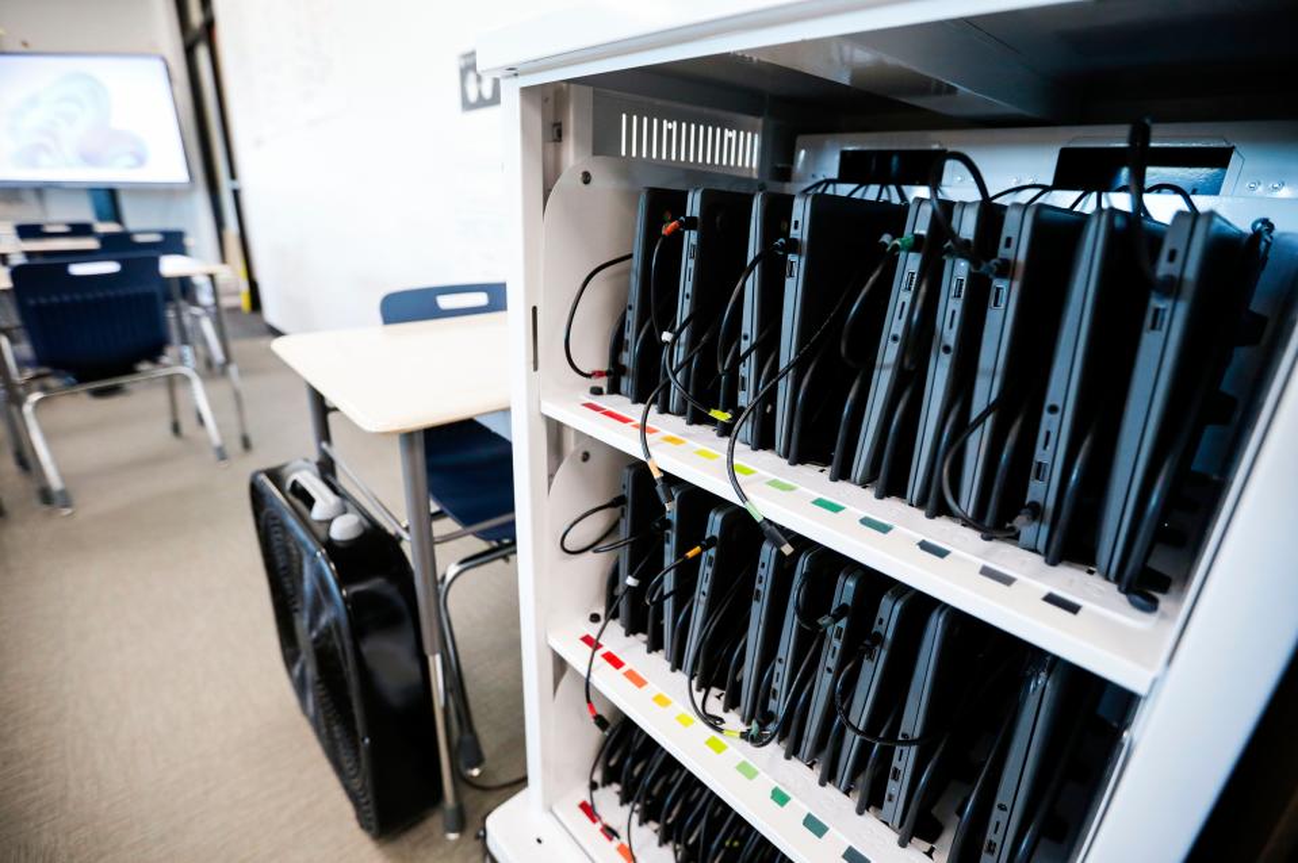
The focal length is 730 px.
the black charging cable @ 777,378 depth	65.9cm.
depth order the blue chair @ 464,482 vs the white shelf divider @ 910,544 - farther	The blue chair.
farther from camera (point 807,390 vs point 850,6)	Point 807,390.
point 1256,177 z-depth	69.3cm.
